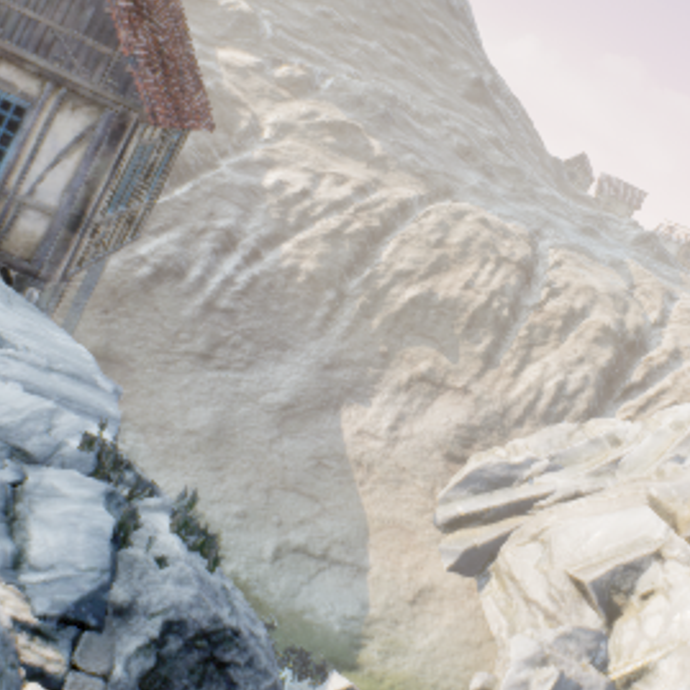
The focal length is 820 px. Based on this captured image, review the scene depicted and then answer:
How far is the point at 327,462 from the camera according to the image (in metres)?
34.6

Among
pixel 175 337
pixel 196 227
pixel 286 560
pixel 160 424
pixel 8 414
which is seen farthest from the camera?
pixel 196 227

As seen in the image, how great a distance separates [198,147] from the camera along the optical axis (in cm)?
4935

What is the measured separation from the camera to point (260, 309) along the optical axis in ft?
133

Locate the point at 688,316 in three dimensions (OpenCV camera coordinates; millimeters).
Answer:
(24573, -2033, 55566)

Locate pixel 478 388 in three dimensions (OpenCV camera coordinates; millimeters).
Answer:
(6923, 2032, 41494)

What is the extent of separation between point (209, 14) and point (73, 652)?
6992 centimetres

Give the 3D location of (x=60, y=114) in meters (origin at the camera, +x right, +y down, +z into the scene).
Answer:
(-4.29, -3.65, 13.23)

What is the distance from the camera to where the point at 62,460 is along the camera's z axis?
320 inches

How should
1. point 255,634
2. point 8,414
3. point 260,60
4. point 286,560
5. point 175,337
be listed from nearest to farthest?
point 255,634, point 8,414, point 286,560, point 175,337, point 260,60

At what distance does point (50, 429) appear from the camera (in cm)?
841

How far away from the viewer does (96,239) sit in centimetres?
1526

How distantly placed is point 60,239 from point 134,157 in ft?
6.91

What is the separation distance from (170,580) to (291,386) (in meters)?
30.5

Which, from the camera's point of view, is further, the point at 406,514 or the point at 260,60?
the point at 260,60

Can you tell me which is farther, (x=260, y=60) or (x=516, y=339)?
(x=260, y=60)

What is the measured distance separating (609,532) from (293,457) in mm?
12509

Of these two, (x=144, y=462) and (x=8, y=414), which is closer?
(x=8, y=414)

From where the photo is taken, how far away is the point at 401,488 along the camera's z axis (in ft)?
113

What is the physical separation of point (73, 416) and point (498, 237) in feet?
158

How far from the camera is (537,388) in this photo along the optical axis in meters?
41.9

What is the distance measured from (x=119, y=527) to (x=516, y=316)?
42.8m

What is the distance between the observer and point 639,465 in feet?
113
